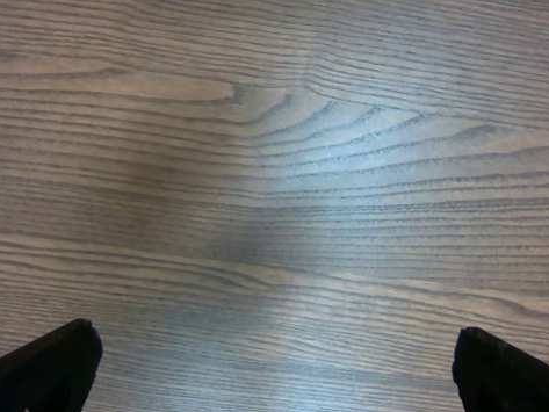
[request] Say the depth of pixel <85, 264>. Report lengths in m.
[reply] 0.266 m
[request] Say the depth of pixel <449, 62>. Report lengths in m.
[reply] 0.261 m
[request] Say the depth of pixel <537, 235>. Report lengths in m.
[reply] 0.274 m
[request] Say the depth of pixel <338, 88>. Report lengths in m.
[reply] 0.260 m
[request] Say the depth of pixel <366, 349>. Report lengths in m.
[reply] 0.278 m
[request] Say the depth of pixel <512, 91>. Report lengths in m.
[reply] 0.264 m
